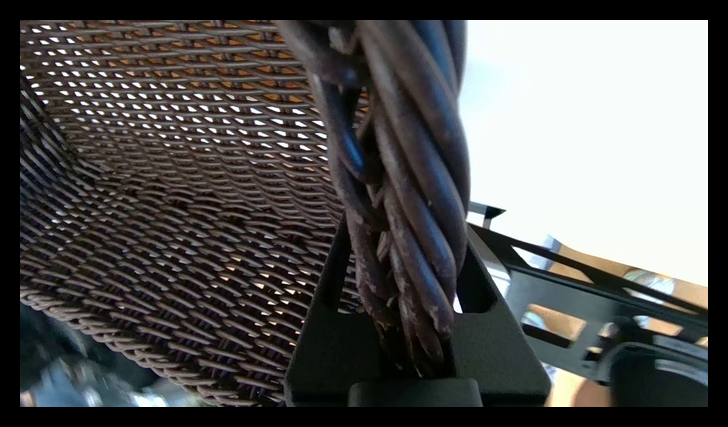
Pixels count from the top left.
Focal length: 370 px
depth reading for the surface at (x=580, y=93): 244 mm
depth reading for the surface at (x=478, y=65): 260 mm
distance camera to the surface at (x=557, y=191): 292 mm
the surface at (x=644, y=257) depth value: 295 mm
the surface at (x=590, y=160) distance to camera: 268 mm
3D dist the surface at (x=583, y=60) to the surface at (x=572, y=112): 34 mm
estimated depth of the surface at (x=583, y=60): 232 mm
